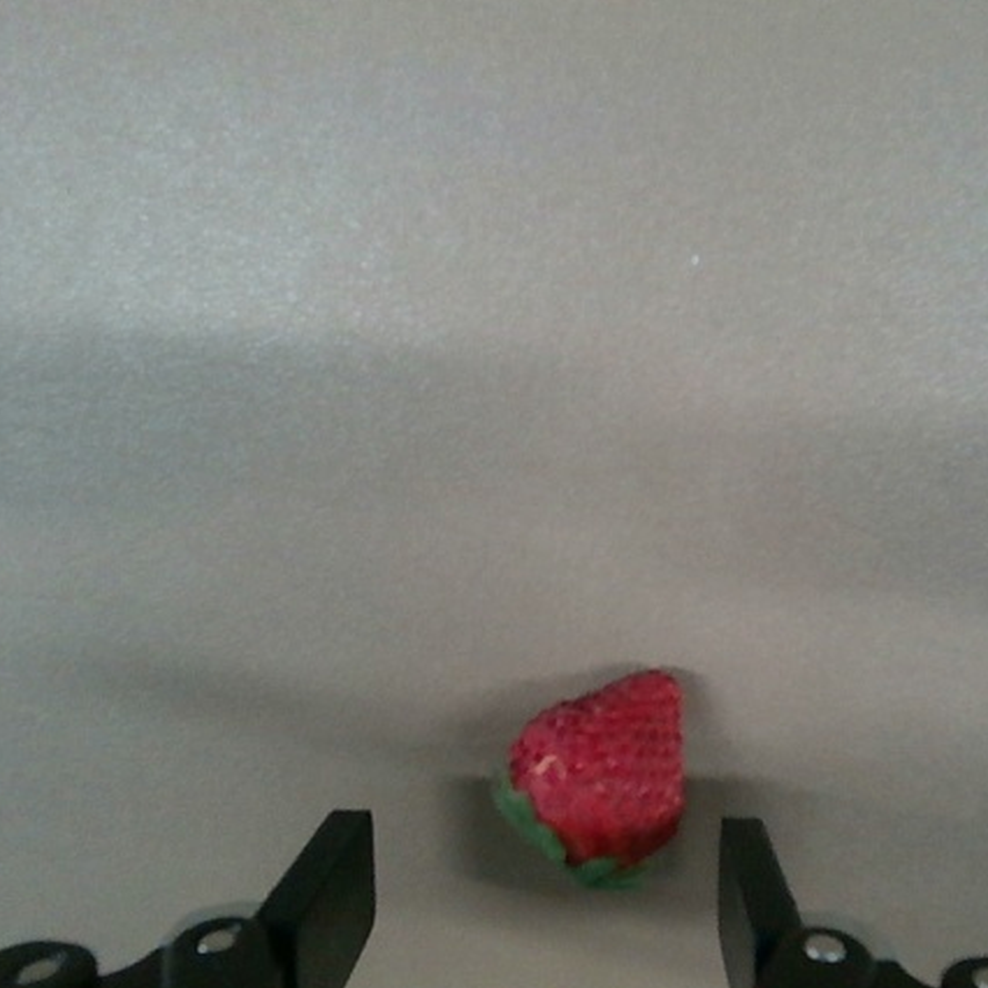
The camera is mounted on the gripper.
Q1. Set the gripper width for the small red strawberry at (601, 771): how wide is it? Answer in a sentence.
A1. My estimate is 3.0 cm.

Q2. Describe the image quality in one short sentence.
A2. The image is slightly soft and grainy.

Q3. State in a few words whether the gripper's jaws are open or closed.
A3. Open, spread apart

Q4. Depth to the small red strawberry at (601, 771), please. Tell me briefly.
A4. Depth: 14.0 cm.

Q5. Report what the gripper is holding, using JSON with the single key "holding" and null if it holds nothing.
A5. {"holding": null}

